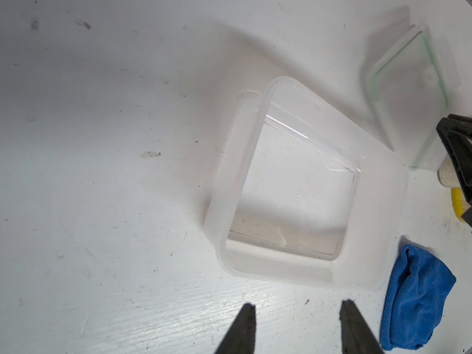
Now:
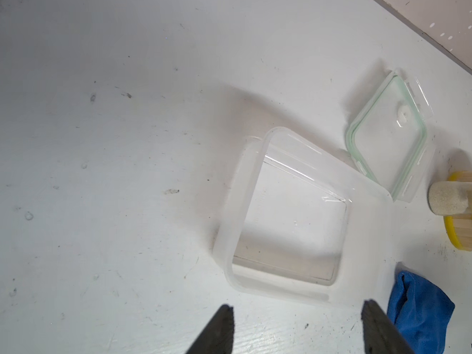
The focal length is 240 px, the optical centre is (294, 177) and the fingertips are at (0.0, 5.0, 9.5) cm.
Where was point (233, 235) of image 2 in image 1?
[228, 207]
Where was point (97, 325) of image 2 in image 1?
[66, 311]
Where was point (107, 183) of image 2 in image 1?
[64, 141]
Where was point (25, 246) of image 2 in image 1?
out of view
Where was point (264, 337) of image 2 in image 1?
[262, 315]
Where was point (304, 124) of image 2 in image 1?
[312, 78]
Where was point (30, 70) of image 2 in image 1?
out of view
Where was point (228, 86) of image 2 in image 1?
[219, 23]
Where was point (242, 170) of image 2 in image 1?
[238, 130]
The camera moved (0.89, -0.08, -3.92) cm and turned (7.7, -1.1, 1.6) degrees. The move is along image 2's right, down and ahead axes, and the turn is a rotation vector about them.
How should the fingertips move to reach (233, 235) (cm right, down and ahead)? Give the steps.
Same point in image 1: (228, 207)
Lens distortion: small, but non-square pixels can throw off triangulation
Estimated depth ≈ 19.3 cm
Right of the camera ≈ -4.9 cm
Down from the camera ≈ 4.4 cm
Offset = (right, down, depth) − fingertips = (-4.9, 4.4, 19.3) − (0.0, 5.0, 9.5) = (-4.9, -0.6, 9.8) cm
Would closing now pinch that exact spot? no
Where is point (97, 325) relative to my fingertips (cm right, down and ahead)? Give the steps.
Same point in image 1: (66, 311)
Lens distortion: small
With the camera's turn undone = (66, 311) rotated by (-7.7, 1.1, -1.6) degrees = (59, 361)
Parallax in x = 59 − 97 = -38 px
Pixels from centre = 59 − 294 = -235 px
Depth = (focal length × move right − pixels from centre × move ahead) ÷ parallax = (240 × 0.89 − (-235) × (-3.92)) ÷ (-38) = (213.6 − 921.2) ÷ (-38) = -707.6 ÷ (-38) = 18.6 cm
Right of the camera ≈ -15.3 cm
Down from the camera ≈ 10.8 cm
Offset = (right, down, depth) − fingertips = (-15.3, 10.8, 18.6) − (0.0, 5.0, 9.5) = (-15.3, 5.8, 9.1) cm
Would closing now pinch that exact spot? no
